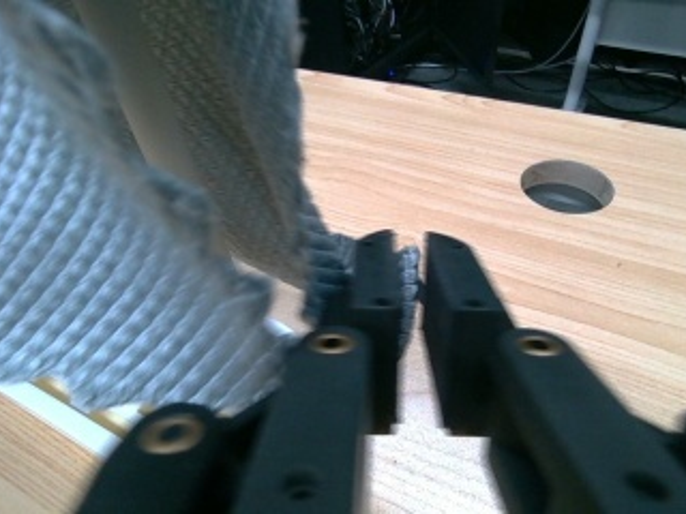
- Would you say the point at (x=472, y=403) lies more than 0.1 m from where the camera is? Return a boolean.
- false
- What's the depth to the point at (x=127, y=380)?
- about 0.079 m
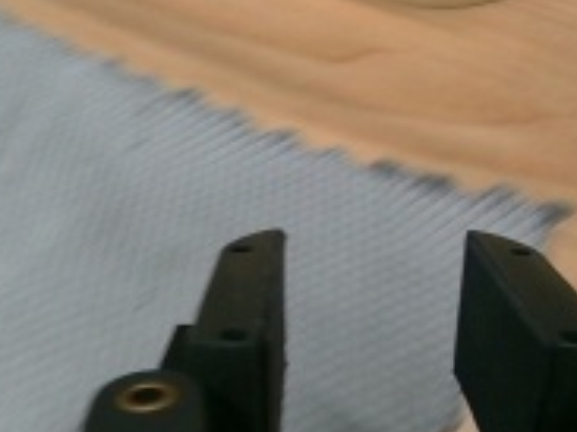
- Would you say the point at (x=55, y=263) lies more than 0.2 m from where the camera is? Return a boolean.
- false
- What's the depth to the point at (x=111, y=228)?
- about 0.163 m
